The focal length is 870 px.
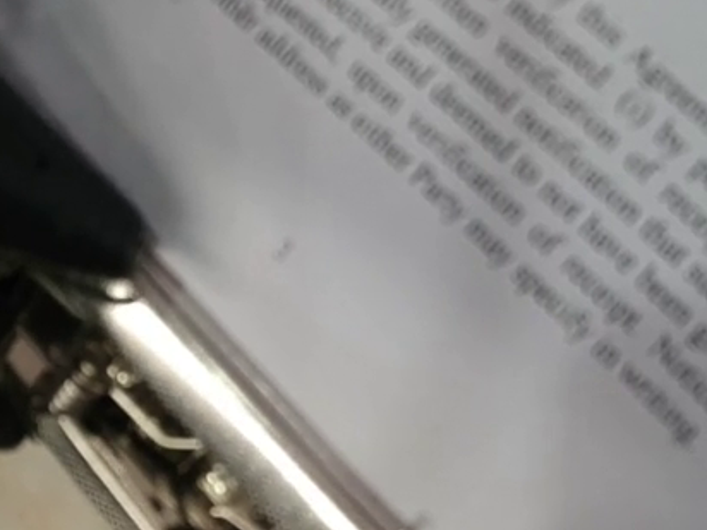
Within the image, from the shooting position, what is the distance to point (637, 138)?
0.086 m

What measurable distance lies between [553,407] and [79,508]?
0.224ft

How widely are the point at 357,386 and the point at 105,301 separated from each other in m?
0.033

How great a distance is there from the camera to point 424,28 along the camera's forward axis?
92 mm

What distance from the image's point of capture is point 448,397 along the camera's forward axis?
0.304 ft

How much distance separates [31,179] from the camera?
0.088 metres

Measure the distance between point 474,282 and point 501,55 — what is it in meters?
0.024

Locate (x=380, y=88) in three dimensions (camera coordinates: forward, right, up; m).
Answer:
(0.094, 0.003, 0.019)

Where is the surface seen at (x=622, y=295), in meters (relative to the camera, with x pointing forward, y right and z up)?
(0.086, 0.027, -0.003)

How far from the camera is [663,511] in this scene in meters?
0.086

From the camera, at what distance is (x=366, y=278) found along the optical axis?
94 mm

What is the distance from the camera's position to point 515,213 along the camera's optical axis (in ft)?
0.296

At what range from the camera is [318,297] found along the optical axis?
0.096m

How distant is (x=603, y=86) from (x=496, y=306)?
0.025 metres

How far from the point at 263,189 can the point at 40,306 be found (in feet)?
0.114

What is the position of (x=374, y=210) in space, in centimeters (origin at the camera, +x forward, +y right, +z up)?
(9.5, 0.2, 0.6)

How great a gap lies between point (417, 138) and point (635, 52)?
2.5 centimetres

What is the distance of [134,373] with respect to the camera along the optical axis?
0.344 feet
